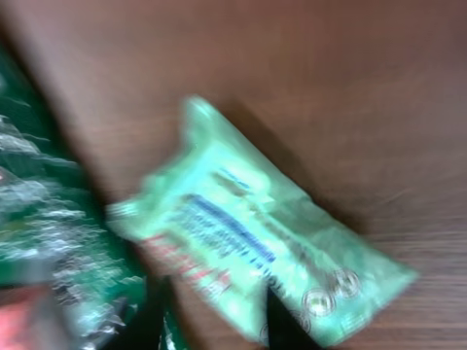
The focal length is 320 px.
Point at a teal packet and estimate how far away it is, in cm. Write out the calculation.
Pixel: (221, 217)
Edges: (162, 168), (359, 328)
Apparent size = sqrt((359 - 162)**2 + (328 - 168)**2) = 254 px
True size ~ 11.4 cm
Depth = focal length * true size / apparent size = 320 * 11.4 / 254 = 14.4 cm
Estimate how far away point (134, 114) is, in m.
0.16
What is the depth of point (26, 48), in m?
0.16
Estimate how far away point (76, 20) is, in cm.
15.1
